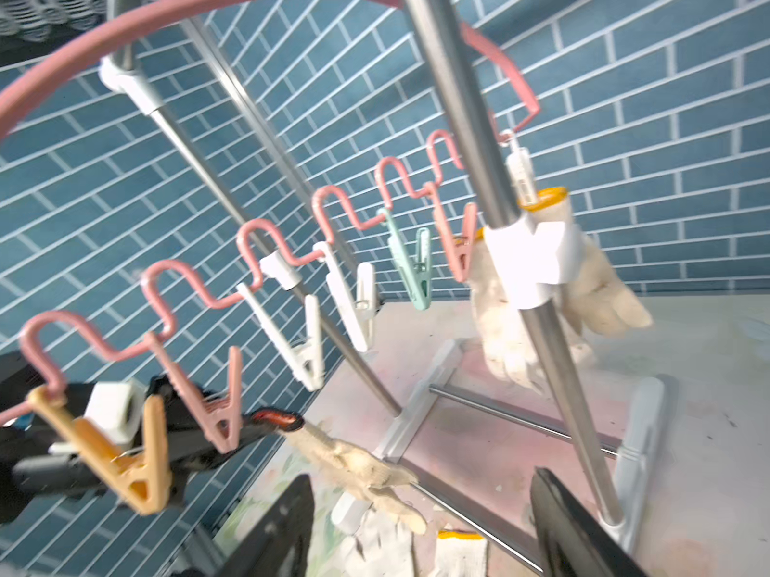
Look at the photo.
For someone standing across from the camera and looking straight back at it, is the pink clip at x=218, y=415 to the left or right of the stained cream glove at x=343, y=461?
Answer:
Right.
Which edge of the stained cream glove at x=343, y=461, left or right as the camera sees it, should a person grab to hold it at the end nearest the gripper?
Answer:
Right.
